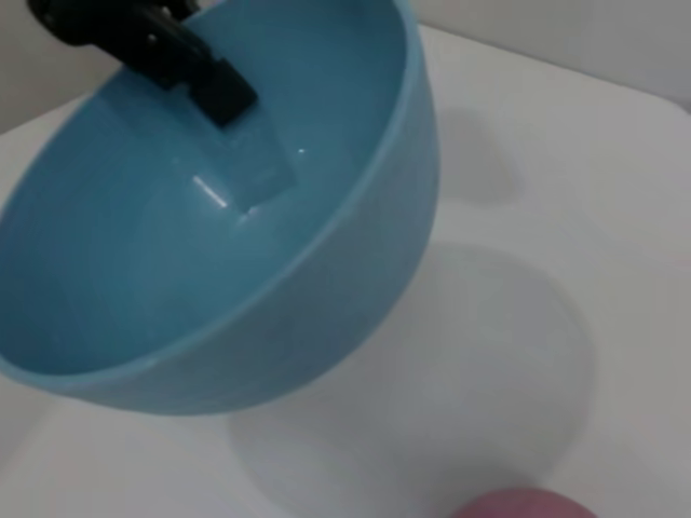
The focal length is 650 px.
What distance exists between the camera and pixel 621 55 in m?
0.42

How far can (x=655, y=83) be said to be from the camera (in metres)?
0.41

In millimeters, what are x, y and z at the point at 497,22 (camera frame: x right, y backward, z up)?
(105, -479, 173)

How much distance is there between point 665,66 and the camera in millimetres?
403

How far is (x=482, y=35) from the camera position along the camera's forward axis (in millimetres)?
497

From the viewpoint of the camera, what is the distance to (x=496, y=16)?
1.559ft

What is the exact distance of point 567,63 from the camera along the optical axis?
1.490ft

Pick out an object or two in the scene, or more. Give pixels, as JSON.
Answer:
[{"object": "bowl", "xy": [271, 281]}, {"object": "peach", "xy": [517, 505]}]

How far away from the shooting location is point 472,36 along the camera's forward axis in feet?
1.66

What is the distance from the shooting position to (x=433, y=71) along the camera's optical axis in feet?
1.60
